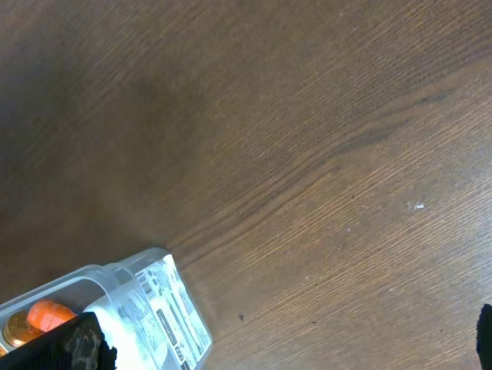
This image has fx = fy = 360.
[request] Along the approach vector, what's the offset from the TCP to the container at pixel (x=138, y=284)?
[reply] 0.150 m.
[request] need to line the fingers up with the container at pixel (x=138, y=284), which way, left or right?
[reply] Left.
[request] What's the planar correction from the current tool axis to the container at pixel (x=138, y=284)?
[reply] 0.105 m to the left, then 0.101 m down.
